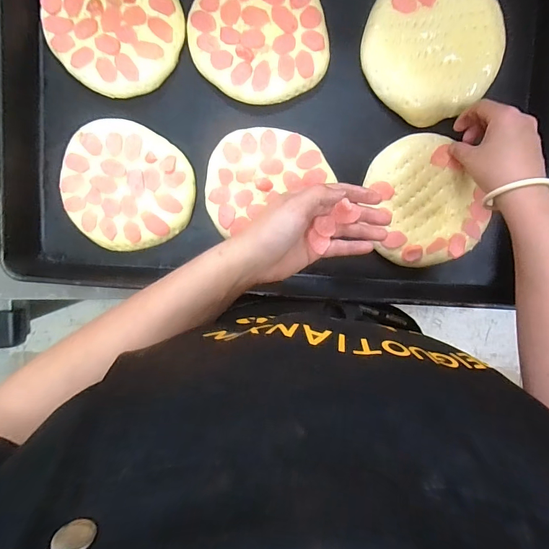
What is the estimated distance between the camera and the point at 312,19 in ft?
1.32

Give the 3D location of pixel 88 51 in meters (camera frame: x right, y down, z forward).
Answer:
(-0.206, -0.252, 0.439)

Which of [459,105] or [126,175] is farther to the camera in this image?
[126,175]

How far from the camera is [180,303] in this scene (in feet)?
1.04

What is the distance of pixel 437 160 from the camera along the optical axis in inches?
16.13

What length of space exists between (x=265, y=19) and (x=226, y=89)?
0.282 feet

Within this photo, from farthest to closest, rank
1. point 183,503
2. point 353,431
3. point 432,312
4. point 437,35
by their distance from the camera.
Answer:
point 432,312 > point 437,35 > point 353,431 > point 183,503

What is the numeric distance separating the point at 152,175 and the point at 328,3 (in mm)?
280

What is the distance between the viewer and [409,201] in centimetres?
42.4

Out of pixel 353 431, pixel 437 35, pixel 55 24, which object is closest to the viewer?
pixel 353 431

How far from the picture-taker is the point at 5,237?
470 millimetres

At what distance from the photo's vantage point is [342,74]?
16.80 inches

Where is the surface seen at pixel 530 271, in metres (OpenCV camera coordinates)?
(0.217, -0.004, 0.307)

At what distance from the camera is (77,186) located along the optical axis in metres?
0.47

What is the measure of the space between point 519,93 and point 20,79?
1.875 ft

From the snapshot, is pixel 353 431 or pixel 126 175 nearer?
pixel 353 431

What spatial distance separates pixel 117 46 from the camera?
433mm

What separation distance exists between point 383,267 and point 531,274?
6.91 inches

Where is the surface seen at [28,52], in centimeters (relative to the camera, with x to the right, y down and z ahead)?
(-27.7, -25.4, 45.3)

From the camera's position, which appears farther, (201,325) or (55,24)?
(55,24)

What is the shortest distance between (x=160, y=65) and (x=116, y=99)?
6.4 cm

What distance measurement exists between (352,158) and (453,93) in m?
0.13

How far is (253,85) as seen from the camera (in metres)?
0.42
